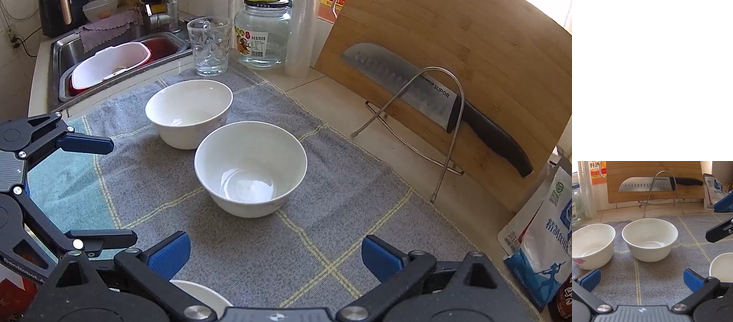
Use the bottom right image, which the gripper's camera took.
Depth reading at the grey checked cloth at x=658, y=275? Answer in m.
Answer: 0.215 metres
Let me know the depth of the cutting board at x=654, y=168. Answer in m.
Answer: 0.368 metres
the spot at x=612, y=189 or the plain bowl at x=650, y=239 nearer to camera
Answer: the plain bowl at x=650, y=239
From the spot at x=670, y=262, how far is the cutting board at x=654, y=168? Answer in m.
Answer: 0.297 metres
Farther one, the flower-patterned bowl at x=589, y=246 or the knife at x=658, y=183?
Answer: the knife
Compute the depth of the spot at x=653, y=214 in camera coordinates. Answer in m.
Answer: 0.418 metres
